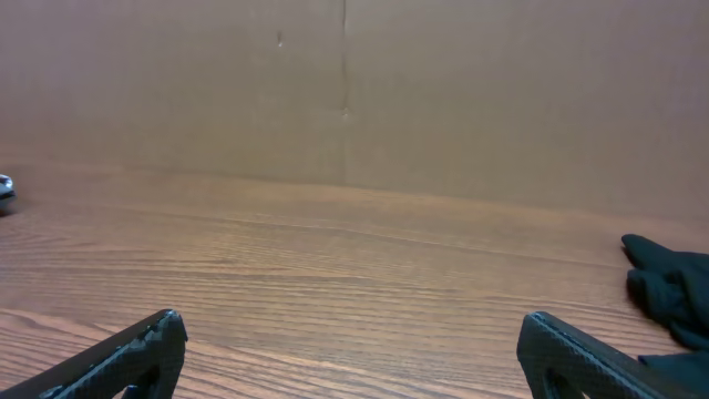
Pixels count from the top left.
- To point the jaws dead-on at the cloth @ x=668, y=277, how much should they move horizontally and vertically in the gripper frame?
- Shift 0.316 m to the right and 0.149 m down.
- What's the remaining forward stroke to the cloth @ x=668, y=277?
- 0.222 m more.
